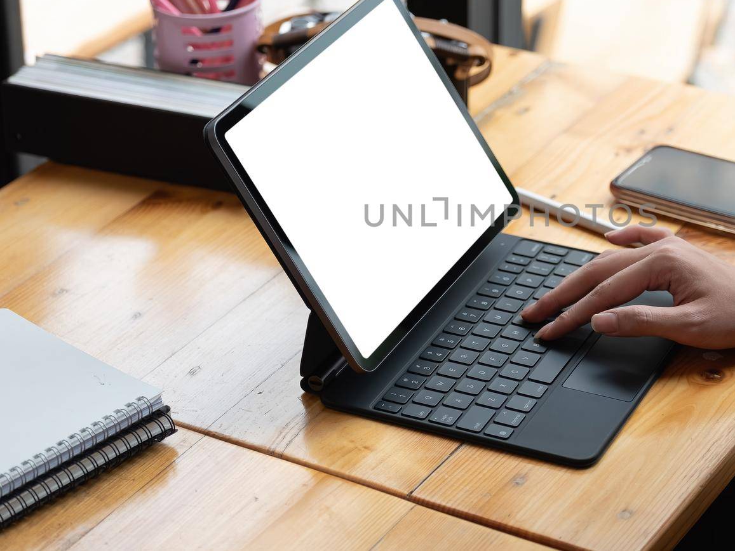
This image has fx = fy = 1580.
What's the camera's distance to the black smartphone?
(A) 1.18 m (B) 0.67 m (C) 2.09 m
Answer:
(A) 1.18 m
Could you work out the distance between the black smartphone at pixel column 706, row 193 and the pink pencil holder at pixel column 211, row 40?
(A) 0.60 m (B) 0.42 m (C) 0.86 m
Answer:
(B) 0.42 m
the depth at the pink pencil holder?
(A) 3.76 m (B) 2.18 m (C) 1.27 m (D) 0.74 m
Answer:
(C) 1.27 m
